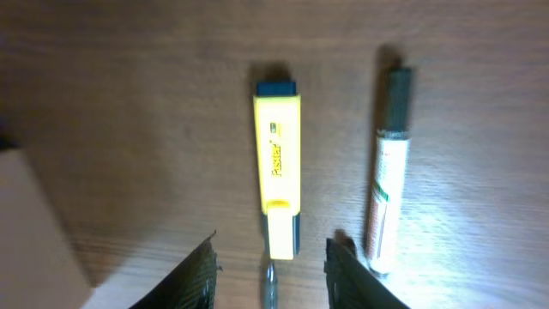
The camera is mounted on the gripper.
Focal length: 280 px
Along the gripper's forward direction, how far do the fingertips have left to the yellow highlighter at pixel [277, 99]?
That'd be 7.9 cm.

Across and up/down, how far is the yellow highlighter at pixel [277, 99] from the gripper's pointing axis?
You'd move 0.3 cm right and 3.5 cm up.

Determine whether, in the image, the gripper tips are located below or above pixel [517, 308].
In the image, the gripper tips are above pixel [517, 308].

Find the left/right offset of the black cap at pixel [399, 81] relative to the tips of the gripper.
Around 6.6 cm right.

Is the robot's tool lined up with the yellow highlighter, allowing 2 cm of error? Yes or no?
No

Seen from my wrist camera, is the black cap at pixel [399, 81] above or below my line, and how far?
4.5 cm up in the wrist view.

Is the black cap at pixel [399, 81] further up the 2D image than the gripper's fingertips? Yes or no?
Yes.

